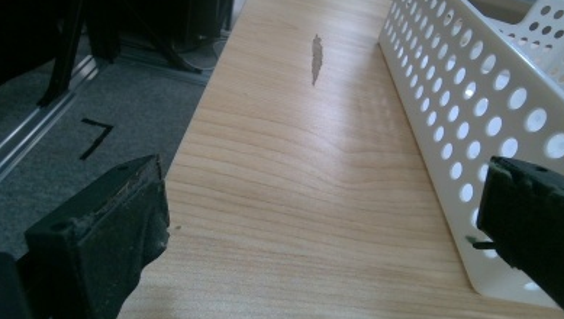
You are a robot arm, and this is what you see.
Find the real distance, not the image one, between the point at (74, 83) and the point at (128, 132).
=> 29.9 cm or so.
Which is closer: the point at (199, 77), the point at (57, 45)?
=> the point at (57, 45)
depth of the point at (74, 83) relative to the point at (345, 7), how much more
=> Depth difference is 71.4 cm.
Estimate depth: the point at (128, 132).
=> Looks like 100.5 cm.
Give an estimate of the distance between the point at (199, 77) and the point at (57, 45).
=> Looks like 47.4 cm.
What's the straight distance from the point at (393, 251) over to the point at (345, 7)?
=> Just about 32.5 cm.
